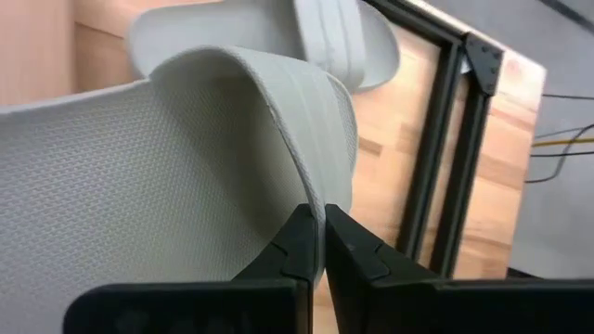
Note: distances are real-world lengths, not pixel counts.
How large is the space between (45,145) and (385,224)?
0.312 meters

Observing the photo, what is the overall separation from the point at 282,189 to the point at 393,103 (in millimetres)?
252

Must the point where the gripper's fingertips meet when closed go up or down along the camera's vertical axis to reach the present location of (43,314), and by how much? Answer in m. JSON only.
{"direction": "down", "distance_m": 0.035}

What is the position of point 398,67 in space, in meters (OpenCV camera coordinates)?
(0.109, -0.103, 0.317)

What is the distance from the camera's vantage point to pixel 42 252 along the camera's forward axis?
0.106 meters

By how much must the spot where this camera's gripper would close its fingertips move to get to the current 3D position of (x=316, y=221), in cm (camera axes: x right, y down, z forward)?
(-0.4, -0.2, -1.8)

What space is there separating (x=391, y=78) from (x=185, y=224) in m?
0.269

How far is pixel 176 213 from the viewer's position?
0.126 meters

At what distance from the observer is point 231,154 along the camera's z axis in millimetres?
135

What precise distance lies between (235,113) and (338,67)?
0.536 feet

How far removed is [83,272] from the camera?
4.38 inches

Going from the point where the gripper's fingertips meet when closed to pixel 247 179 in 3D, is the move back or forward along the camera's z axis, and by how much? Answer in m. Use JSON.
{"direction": "forward", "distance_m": 0.028}

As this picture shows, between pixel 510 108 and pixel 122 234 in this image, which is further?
pixel 510 108

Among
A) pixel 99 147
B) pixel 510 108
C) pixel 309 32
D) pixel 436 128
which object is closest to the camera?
pixel 99 147

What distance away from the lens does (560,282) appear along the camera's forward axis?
1.43 inches

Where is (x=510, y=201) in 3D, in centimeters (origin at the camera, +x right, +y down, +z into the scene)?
(28.8, 4.9, 40.1)

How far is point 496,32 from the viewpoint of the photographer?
1.494m

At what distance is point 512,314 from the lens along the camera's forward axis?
0.036m

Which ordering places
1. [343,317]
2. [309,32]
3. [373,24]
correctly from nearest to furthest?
[343,317]
[309,32]
[373,24]

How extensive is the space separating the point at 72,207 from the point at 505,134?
1.530ft

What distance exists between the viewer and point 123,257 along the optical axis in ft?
0.388

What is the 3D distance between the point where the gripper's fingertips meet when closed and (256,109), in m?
0.057

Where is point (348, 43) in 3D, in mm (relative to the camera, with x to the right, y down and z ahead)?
(48, -109, 270)

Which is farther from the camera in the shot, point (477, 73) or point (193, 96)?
point (477, 73)

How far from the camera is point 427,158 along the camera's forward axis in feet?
1.125

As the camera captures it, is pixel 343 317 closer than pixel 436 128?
Yes

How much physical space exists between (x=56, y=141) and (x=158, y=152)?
3.4 cm
